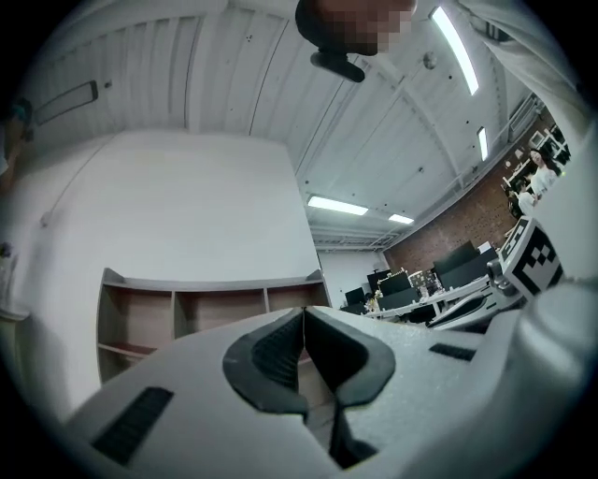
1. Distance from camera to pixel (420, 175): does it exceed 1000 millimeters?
Yes.
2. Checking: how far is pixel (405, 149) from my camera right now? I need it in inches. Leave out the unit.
72.7
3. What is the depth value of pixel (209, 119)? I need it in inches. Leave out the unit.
42.7
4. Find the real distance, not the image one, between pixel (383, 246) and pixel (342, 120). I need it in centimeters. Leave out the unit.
529.7
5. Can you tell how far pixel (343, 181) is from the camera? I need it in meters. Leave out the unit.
2.334
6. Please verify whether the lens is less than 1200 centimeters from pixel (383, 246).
Yes.
